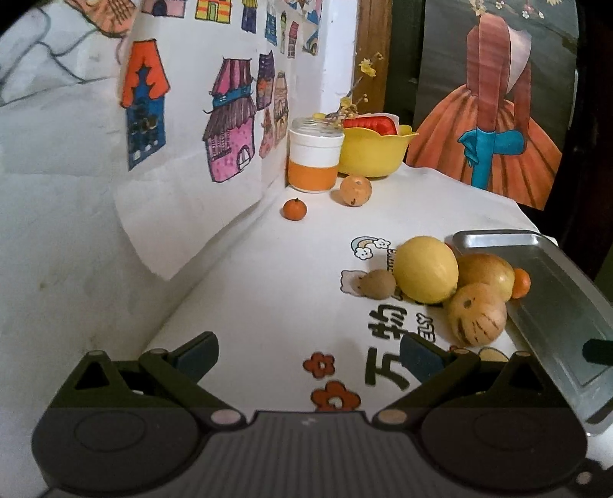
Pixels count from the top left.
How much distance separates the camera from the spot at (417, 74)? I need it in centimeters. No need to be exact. 65 centimeters from the camera.
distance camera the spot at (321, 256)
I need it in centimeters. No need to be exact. Maybe 29 centimeters.
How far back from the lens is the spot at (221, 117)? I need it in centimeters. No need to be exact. 20 centimeters.
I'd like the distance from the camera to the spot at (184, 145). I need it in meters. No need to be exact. The camera is 0.18 meters from the spot at (184, 145).
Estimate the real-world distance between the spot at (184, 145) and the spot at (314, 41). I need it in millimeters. Around 414 millimeters.
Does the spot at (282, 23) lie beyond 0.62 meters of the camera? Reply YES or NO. NO
